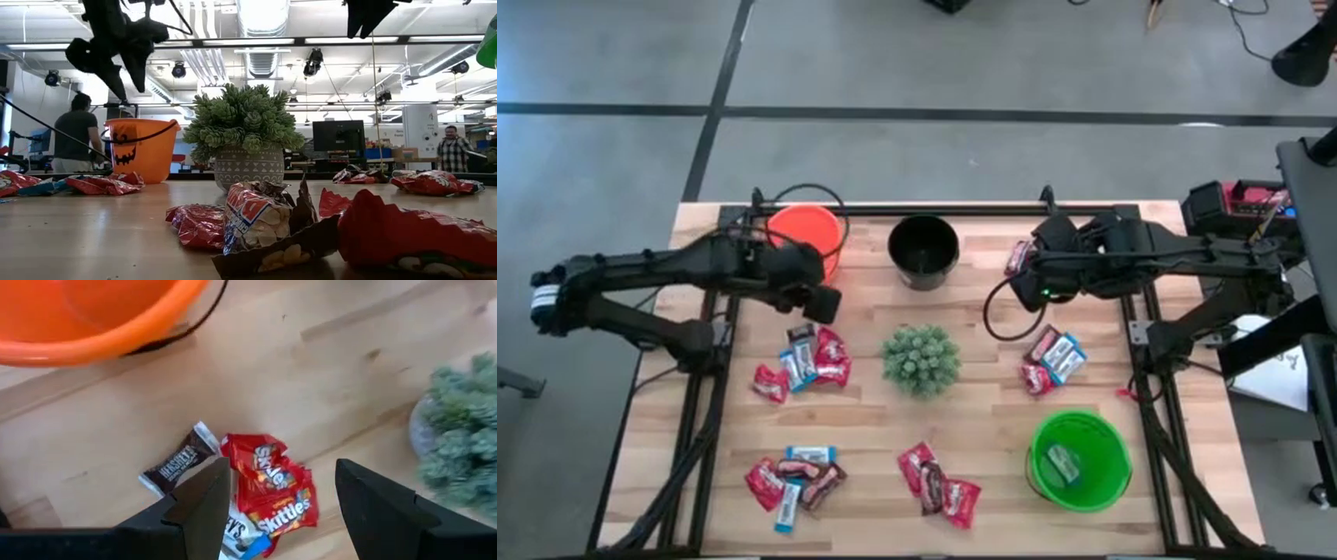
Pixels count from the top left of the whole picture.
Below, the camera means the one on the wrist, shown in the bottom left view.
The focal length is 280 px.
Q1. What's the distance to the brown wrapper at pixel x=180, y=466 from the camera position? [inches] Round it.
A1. 10

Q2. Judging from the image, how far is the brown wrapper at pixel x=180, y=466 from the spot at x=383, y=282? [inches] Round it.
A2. 11

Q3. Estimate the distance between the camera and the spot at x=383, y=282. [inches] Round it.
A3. 11

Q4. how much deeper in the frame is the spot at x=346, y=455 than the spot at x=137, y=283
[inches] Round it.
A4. 2

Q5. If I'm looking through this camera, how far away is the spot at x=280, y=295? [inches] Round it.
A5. 11

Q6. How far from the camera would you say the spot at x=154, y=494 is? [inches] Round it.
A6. 10

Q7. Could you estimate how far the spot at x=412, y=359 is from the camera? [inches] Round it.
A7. 12

